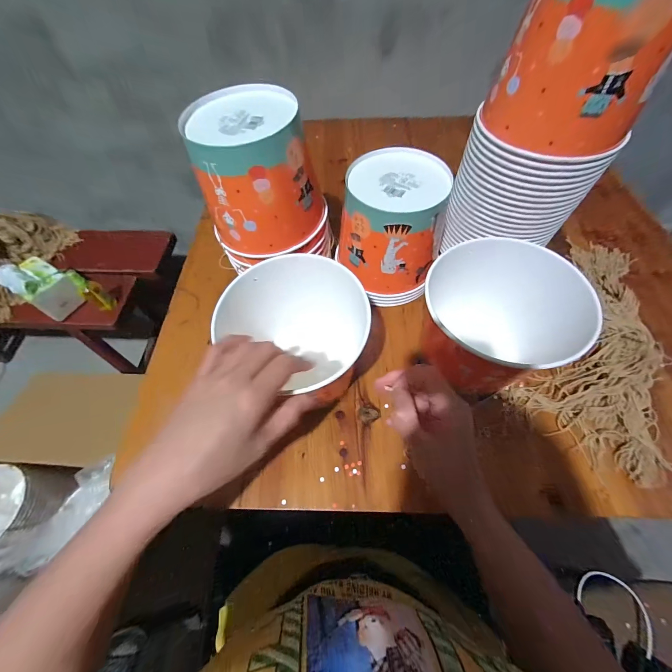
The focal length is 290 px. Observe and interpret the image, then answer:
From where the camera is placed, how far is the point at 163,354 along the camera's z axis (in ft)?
1.46

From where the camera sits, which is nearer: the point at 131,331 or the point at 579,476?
the point at 579,476

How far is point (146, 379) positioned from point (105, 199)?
0.95 meters

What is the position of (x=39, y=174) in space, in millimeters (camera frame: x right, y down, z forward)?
(-956, -519, 923)

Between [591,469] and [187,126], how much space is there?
60.1 cm

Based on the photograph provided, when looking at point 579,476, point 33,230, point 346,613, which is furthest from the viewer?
point 33,230

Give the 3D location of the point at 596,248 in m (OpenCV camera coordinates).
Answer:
(0.439, -0.148, 0.483)

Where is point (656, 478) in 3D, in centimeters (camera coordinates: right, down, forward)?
(35.1, 15.6, 31.4)

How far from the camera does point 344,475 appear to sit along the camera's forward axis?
0.34 meters

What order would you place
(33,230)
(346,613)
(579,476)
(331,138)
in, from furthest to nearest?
(33,230)
(331,138)
(579,476)
(346,613)

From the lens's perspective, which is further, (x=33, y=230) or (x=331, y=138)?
(x=33, y=230)

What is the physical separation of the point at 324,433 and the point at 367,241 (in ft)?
0.83

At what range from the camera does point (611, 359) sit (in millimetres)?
375

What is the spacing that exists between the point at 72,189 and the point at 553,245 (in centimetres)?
139.2

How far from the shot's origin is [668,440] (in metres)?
0.34

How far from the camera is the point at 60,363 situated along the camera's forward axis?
1.31 m

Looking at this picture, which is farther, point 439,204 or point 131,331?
point 131,331

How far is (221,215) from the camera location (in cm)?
35.6

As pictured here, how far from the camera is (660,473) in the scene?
1.034 feet

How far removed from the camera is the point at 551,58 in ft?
0.87

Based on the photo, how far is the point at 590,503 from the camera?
31.6 cm

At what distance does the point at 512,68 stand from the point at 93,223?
1.33 metres

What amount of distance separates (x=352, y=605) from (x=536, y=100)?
1.638ft
